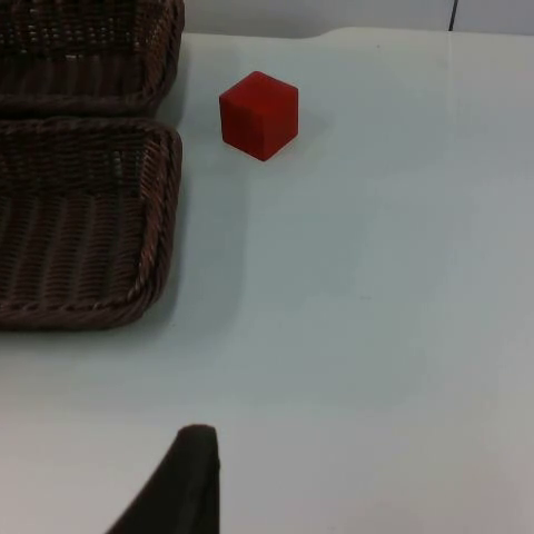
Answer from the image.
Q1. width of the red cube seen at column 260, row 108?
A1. 66 millimetres.

